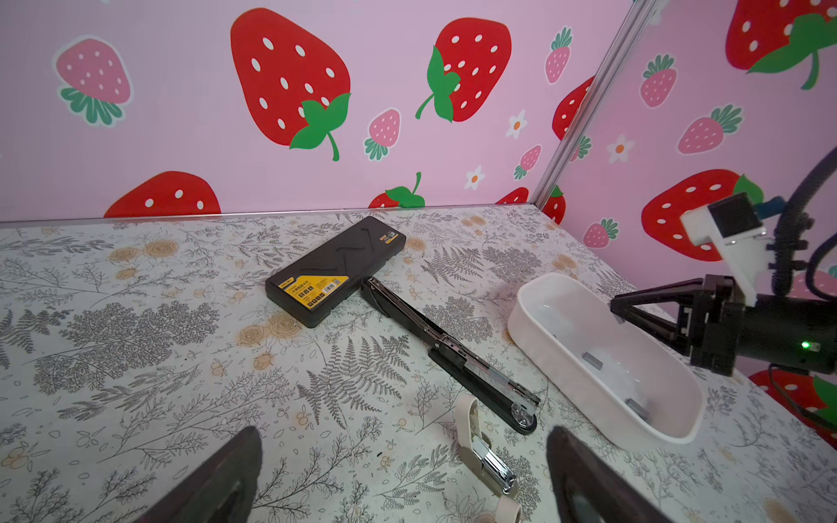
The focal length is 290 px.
[request] You're trying to reach the black case at (355, 253). Move left or right? Reply in plain English.
[reply] For the black case at (355, 253), it's left.
[request] Does the end effector need a leftward or rightward shift to align with the yellow label at (309, 289)? Reply in plain English.
[reply] Left, judging by the image.
[request] the depth at the yellow label at (309, 289)? Reply in plain English.
[reply] Somewhere near 403 millimetres.
[request] Along the gripper's pointing direction, how far is the fingertip plane from the black case at (355, 253)? Reply in plain English.
[reply] 384 millimetres ahead.
